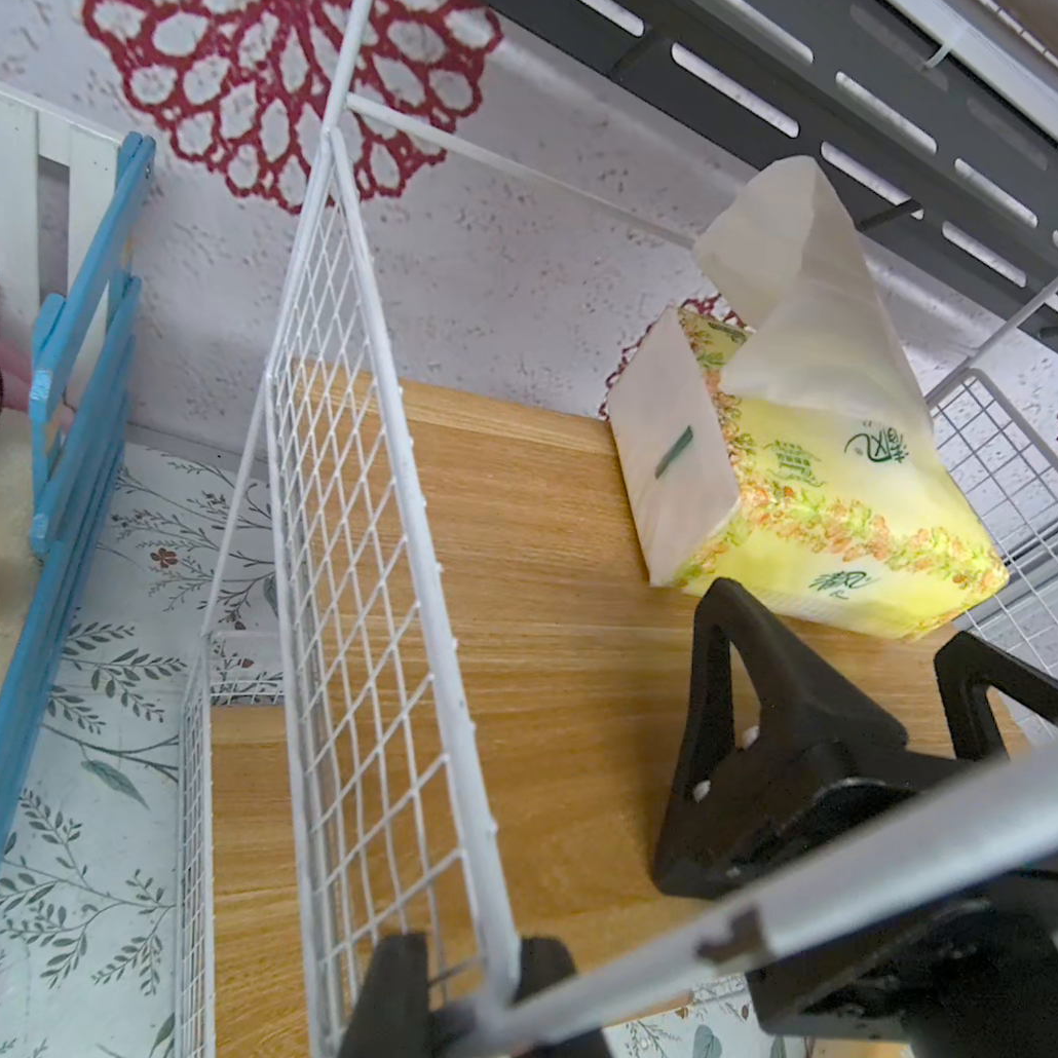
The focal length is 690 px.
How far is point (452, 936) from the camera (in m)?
0.11
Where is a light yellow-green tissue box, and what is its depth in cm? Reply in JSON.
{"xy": [816, 505], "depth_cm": 21.1}
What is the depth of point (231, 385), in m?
0.50
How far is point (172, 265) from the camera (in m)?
0.43
